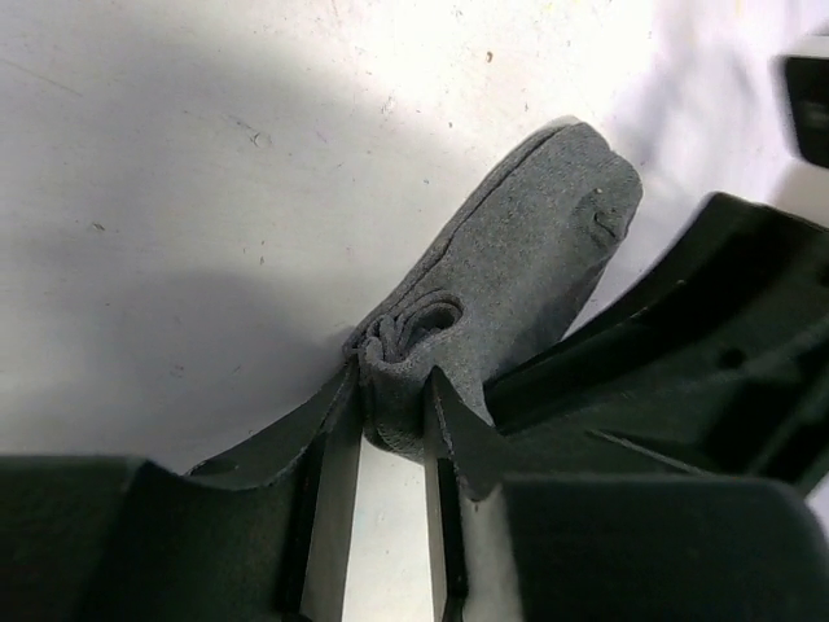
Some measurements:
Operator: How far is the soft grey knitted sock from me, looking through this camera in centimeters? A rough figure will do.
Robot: ~18 cm.
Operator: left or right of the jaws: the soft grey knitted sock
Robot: Right.
